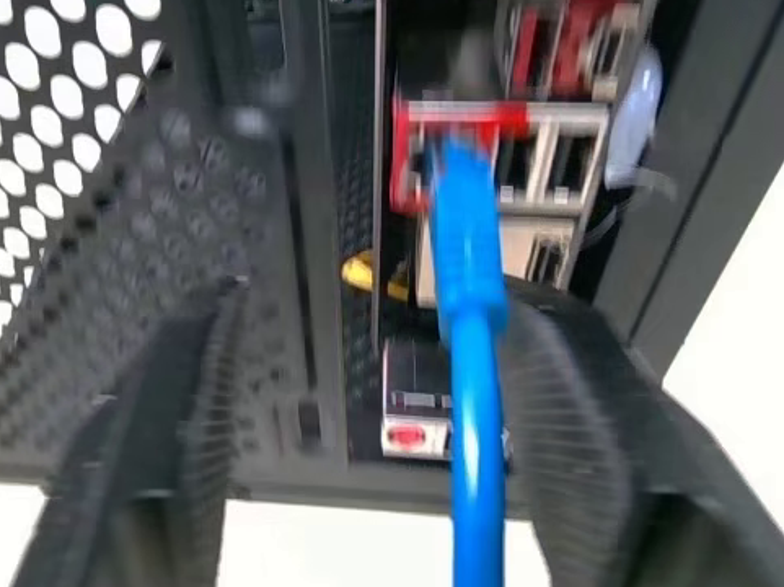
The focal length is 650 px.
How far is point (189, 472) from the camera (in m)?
0.060
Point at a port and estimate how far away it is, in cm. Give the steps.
Location: (574, 152)
Edge pixels: (564, 201), (577, 135)
Apparent size = √((577 - 564)² + (201 - 135)²) = 67 px
Physical size ≈ 1.1 cm
Distance = focal length · physical size / apparent size = 650 · 1.1 / 67 = 10.7 cm
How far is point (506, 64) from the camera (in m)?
0.099
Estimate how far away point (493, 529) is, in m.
0.071
